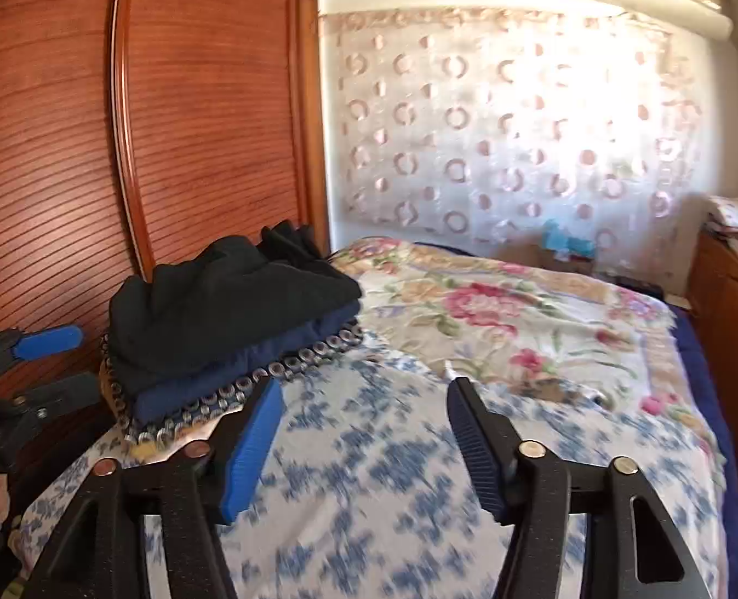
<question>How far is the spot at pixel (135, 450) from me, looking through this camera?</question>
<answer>Roughly 0.244 m.</answer>
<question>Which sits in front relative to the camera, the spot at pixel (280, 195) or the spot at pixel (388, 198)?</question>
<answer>The spot at pixel (280, 195).</answer>
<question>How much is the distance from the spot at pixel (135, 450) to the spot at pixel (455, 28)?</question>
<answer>Roughly 2.164 m.</answer>
